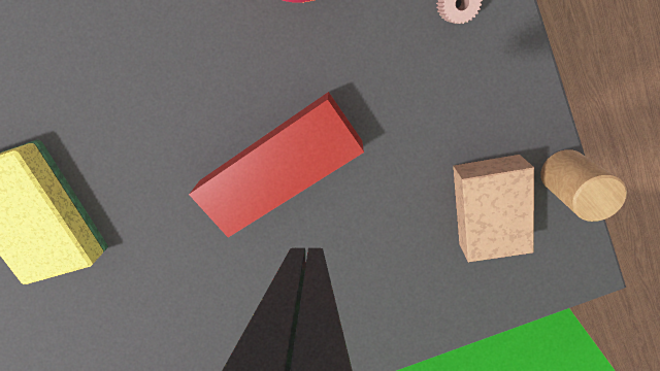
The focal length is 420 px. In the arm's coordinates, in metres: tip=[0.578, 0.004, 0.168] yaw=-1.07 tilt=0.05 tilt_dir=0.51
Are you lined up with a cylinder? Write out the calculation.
Cylinder: at (583, 186)
Where the gripper would land: (323, 130)
Gap right in the picture ≈ 0.152 m
Gap up in the picture ≈ -0.027 m
Picture right, in the arm's axes = (cos(yaw), sin(yaw)) = (cos(-1.07), sin(-1.07)) = (0.480, -0.877)
Picture up, in the arm's axes = (-sin(yaw), cos(yaw)) = (0.877, 0.480)
Move = gap right · picture right + gap up · picture up = 0.152 · (0.480, -0.877) + (-0.027) · (0.877, 0.480) = (0.049, -0.146) m
New position = tip + move = (0.578, 0.004) + (0.049, -0.146) = (0.627, -0.142) m
Length of the move = √(0.049² + (-0.146)²) = 0.154 m
Lined up (within 0.02 m)? 0.154 ≥ 0.02, so no
